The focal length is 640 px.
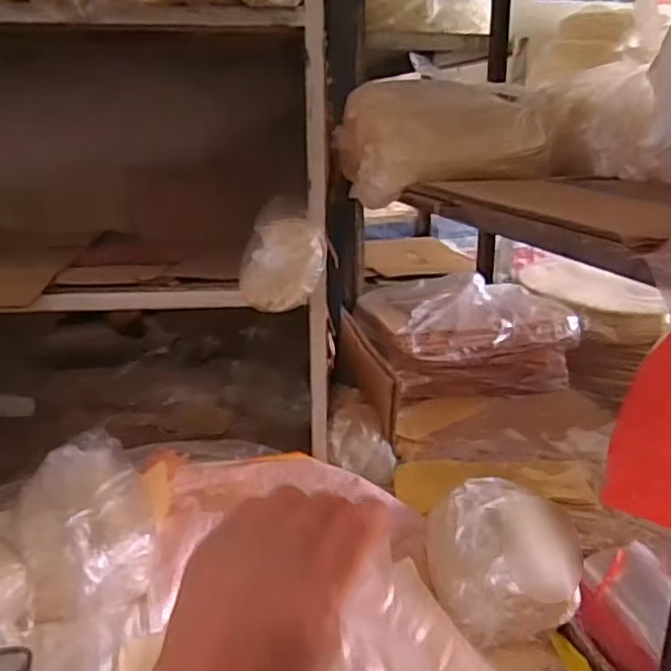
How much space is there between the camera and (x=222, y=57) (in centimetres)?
120.8

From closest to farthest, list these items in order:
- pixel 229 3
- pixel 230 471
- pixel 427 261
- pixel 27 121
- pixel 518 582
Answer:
pixel 518 582 → pixel 229 3 → pixel 230 471 → pixel 27 121 → pixel 427 261

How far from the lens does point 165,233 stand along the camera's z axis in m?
1.355

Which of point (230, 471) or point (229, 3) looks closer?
point (229, 3)

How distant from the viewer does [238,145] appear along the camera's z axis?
50.26 inches

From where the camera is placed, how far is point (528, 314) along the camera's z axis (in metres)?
1.350

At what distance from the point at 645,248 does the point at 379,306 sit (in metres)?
0.959

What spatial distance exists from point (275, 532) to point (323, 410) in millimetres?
745

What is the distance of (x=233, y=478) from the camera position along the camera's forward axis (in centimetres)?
94.3

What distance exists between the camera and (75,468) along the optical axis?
0.863 m

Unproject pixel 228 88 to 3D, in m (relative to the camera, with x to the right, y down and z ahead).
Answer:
(-0.203, -0.470, 1.232)

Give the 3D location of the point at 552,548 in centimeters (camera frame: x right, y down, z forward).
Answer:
(25.0, 24.5, 73.2)

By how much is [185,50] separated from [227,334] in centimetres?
55.8

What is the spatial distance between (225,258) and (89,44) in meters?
0.462

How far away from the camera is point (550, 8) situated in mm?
2537

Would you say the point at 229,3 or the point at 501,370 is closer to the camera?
the point at 229,3

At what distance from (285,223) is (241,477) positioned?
0.377 metres

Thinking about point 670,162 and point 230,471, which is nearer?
point 670,162

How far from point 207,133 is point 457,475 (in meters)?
0.813

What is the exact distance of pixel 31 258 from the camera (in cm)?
106.6

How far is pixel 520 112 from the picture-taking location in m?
0.924

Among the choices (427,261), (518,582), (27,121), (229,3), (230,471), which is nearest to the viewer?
(518,582)

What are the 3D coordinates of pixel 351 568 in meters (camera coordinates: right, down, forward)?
(0.006, 0.089, 0.246)
